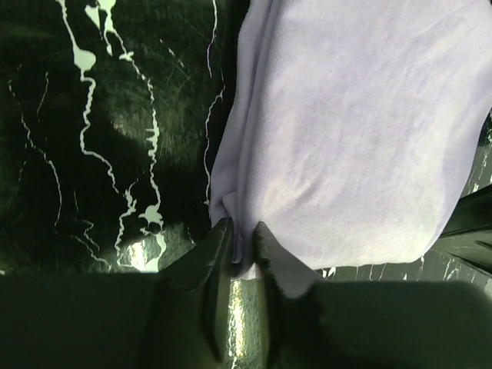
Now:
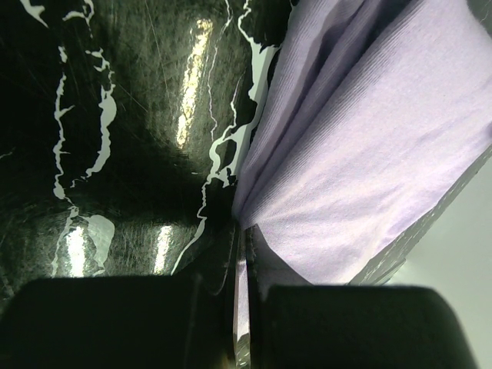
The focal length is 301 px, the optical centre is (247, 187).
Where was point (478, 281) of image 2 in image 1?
out of view
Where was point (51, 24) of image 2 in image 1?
moved
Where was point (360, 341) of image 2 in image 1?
on the gripper
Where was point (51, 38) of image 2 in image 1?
moved
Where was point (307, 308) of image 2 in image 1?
on the gripper
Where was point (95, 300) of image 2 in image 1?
on the gripper
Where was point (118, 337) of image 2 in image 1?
on the gripper
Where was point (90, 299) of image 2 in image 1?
on the gripper
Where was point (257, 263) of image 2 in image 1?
on the gripper
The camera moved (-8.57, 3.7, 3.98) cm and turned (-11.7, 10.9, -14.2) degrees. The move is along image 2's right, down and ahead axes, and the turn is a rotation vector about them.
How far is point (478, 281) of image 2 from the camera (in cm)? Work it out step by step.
In image 1: out of view, so can't triangulate
Estimated depth ≈ 72.9 cm
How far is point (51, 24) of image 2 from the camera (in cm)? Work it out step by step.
In image 1: it moved, so can't triangulate
Estimated depth ≈ 6.1 cm
